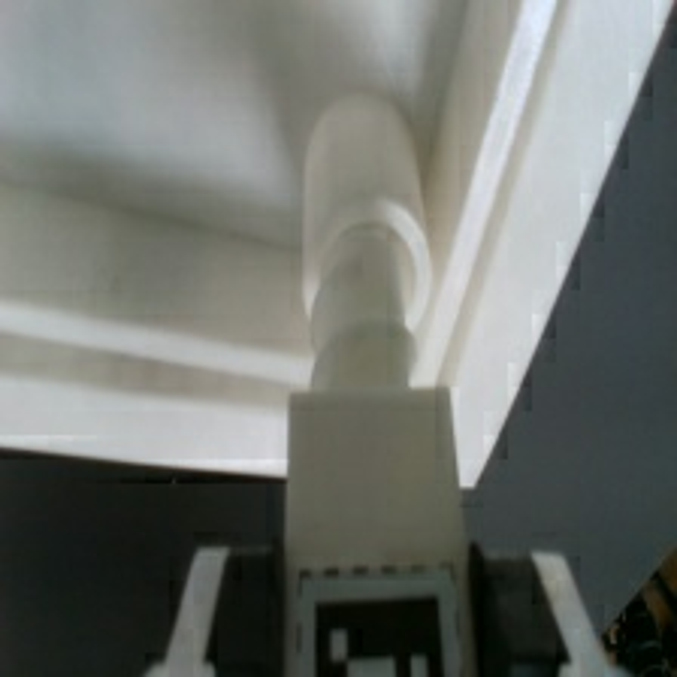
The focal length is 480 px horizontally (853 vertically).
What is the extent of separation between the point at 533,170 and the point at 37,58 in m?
0.120

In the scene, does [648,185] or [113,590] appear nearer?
[648,185]

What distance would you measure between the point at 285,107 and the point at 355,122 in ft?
0.065

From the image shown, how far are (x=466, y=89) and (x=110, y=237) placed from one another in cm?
9.8

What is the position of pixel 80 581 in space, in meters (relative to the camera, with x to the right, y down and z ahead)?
(-0.127, 0.067, 0.231)

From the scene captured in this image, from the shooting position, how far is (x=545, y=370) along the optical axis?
185 mm

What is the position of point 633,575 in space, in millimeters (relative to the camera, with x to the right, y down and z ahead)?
(158, 74, 261)

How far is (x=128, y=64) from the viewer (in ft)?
0.395

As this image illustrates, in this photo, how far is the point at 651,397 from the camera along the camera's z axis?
19.4 centimetres

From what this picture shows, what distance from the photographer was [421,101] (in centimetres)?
12.8

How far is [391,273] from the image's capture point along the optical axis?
0.094 meters

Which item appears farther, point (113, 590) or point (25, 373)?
point (113, 590)

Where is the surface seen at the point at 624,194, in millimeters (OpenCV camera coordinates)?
(88, -24, 150)

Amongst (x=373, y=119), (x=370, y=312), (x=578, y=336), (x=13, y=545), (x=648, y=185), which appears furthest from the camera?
(x=13, y=545)

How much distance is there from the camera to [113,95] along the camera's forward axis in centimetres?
12.4

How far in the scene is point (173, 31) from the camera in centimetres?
11.9

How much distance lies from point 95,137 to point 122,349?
3.3 centimetres

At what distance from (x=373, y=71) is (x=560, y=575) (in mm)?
82

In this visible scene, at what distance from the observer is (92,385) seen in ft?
0.444

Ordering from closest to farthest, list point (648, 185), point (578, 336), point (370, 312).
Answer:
point (370, 312)
point (648, 185)
point (578, 336)

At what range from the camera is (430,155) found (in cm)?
13.4

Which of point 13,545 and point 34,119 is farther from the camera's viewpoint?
point 13,545

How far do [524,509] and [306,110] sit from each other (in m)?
0.159
